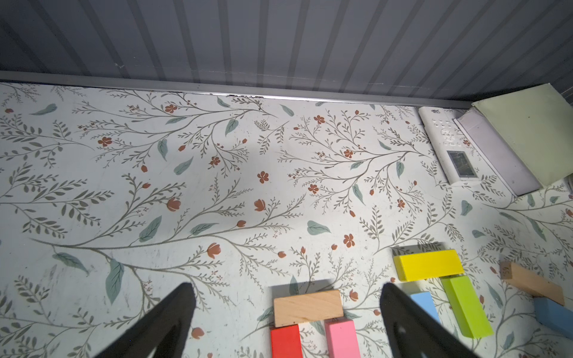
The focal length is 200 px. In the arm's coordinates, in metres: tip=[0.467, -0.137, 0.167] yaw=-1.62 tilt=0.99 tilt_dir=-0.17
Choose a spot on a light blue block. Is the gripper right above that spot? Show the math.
Light blue block: pixel (424, 296)
Going straight down, the gripper lands at: (261, 295)
Error right in the picture: about 0.195 m
Error up in the picture: about -0.001 m
Picture right, in the arm's axes = (cos(yaw), sin(yaw)) = (cos(-1.62), sin(-1.62)) = (-0.049, -0.999)
Picture up, in the arm's axes = (-sin(yaw), cos(yaw)) = (0.999, -0.049)
Move = error right * picture right + error up * picture up = 0.195 * (-0.049, -0.999) + (-0.001) * (0.999, -0.049) = (-0.011, -0.195) m
Target = tip + move = (0.467, -0.137) + (-0.011, -0.195) = (0.456, -0.332) m
Length of the move = sqrt((-0.011)^2 + (-0.195)^2) = 0.195 m
Lined up (within 0.02 m)? 0.195 >= 0.02, so no
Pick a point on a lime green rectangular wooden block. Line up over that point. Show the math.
Lime green rectangular wooden block: pixel (474, 325)
Going straight down, the gripper lands at: (261, 295)
Error right in the picture: about 0.253 m
Error up in the picture: about -0.030 m
Picture right, in the arm's axes = (cos(yaw), sin(yaw)) = (cos(-1.62), sin(-1.62)) = (-0.049, -0.999)
Picture up, in the arm's axes = (-sin(yaw), cos(yaw)) = (0.999, -0.049)
Move = error right * picture right + error up * picture up = 0.253 * (-0.049, -0.999) + (-0.030) * (0.999, -0.049) = (-0.042, -0.251) m
Target = tip + move = (0.467, -0.137) + (-0.042, -0.251) = (0.425, -0.388) m
Length of the move = sqrt((-0.042)^2 + (-0.251)^2) = 0.254 m
Lined up to begin with (within 0.02 m)? 0.254 >= 0.02, so no
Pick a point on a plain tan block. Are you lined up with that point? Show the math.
Plain tan block: pixel (319, 306)
Going straight down, the gripper lands at: (261, 295)
Error right in the picture: about 0.063 m
Error up in the picture: about -0.010 m
Picture right, in the arm's axes = (cos(yaw), sin(yaw)) = (cos(-1.62), sin(-1.62)) = (-0.049, -0.999)
Picture up, in the arm's axes = (-sin(yaw), cos(yaw)) = (0.999, -0.049)
Move = error right * picture right + error up * picture up = 0.063 * (-0.049, -0.999) + (-0.010) * (0.999, -0.049) = (-0.013, -0.062) m
Target = tip + move = (0.467, -0.137) + (-0.013, -0.062) = (0.454, -0.199) m
Length of the move = sqrt((-0.013)^2 + (-0.062)^2) = 0.063 m
Lined up (within 0.02 m)? 0.063 >= 0.02, so no
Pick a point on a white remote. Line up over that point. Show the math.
White remote: pixel (444, 133)
Going straight down, the gripper lands at: (261, 295)
Error right in the picture: about 0.318 m
Error up in the picture: about 0.243 m
Picture right, in the arm's axes = (cos(yaw), sin(yaw)) = (cos(-1.62), sin(-1.62)) = (-0.049, -0.999)
Picture up, in the arm's axes = (-sin(yaw), cos(yaw)) = (0.999, -0.049)
Move = error right * picture right + error up * picture up = 0.318 * (-0.049, -0.999) + 0.243 * (0.999, -0.049) = (0.227, -0.330) m
Target = tip + move = (0.467, -0.137) + (0.227, -0.330) = (0.694, -0.467) m
Length of the move = sqrt(0.227^2 + (-0.330)^2) = 0.401 m
Lined up to begin with (within 0.02 m)? 0.401 >= 0.02, so no
